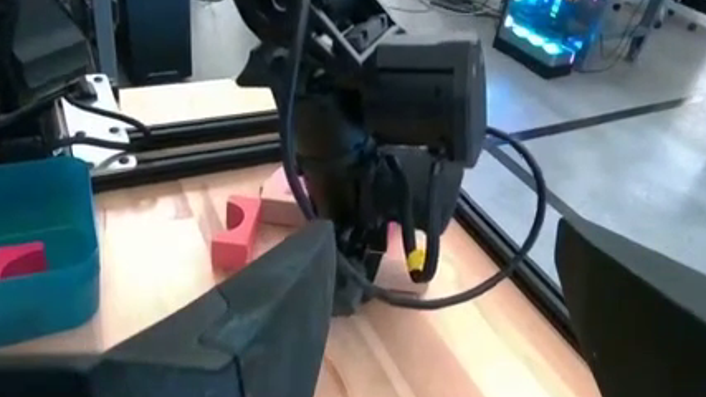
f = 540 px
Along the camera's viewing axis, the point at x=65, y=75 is 434 millimetres out.
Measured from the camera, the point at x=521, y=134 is 2391 millimetres away.
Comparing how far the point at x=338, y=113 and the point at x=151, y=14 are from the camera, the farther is the point at x=151, y=14.
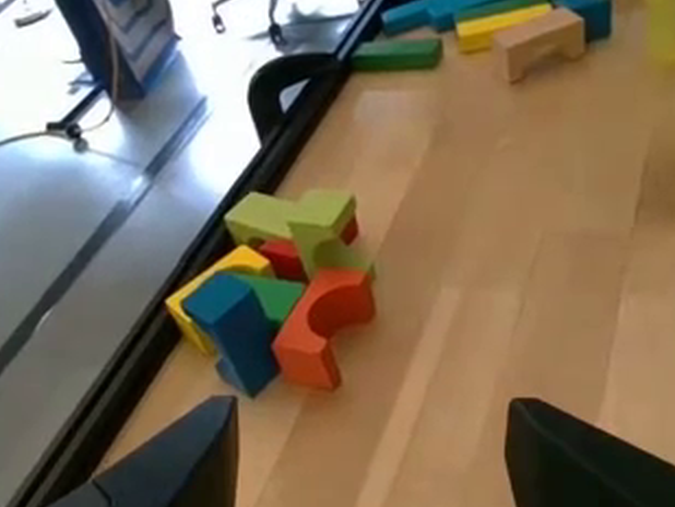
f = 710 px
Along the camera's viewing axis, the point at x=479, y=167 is 483 millimetres out.
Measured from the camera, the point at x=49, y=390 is 1724 millimetres away.
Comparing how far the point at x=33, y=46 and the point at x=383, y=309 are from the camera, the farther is the point at x=33, y=46.
